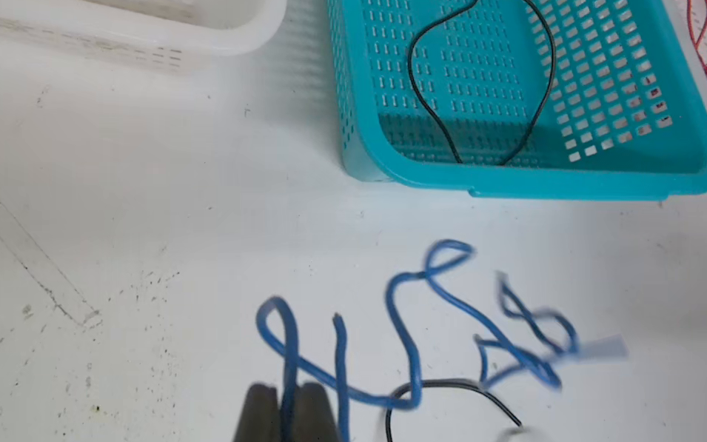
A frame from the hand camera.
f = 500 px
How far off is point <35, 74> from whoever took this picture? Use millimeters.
288mm
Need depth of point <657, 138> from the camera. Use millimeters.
379mm
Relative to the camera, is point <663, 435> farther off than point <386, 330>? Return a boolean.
true
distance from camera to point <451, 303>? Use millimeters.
372mm
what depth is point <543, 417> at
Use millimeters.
379mm
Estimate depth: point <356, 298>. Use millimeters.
344mm
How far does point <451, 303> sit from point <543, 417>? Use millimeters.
90mm
